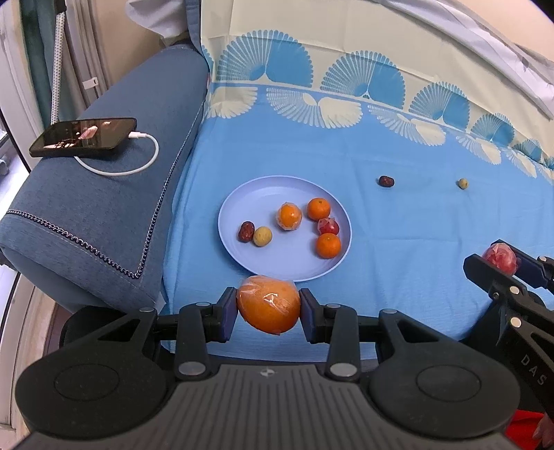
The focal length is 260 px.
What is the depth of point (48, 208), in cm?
19.8
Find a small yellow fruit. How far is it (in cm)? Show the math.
Location: (262, 238)
Opposite edges: (254, 243), (269, 229)
Apparent size = sqrt((269 - 254)^2 + (243 - 229)^2) = 21 px
Real size ≈ 3.0 cm
Depth = focal length * real size / apparent size = 260 * 3.0 / 21 = 37.1 cm
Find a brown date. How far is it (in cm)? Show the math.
Location: (247, 228)
Opposite edges: (243, 242), (249, 221)
Apparent size = sqrt((249 - 243)^2 + (242 - 221)^2) = 22 px
Real size ≈ 3.2 cm
Depth = focal length * real size / apparent size = 260 * 3.2 / 22 = 37.8 cm
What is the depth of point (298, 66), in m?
0.605
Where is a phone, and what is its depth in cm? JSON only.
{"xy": [89, 138], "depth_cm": 25.4}
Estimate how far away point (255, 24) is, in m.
0.520
